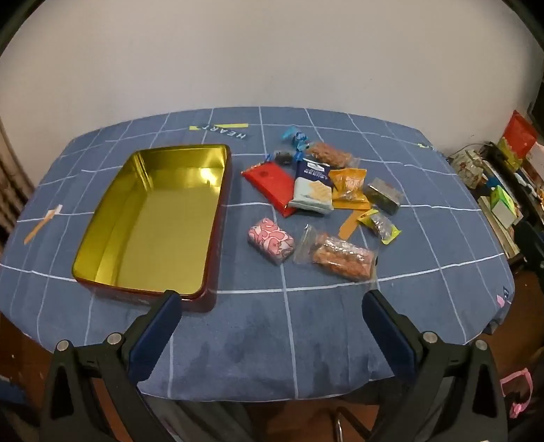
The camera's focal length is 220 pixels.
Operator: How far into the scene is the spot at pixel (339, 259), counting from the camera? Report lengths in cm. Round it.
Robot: 24 cm
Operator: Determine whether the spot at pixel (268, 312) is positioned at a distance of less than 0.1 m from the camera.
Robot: No
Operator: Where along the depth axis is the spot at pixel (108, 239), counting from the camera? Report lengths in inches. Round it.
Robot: 9 in
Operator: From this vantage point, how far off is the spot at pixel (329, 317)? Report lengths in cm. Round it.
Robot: 21 cm
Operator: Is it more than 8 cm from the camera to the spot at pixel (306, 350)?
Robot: Yes
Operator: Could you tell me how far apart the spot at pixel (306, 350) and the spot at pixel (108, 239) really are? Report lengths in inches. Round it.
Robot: 11 in
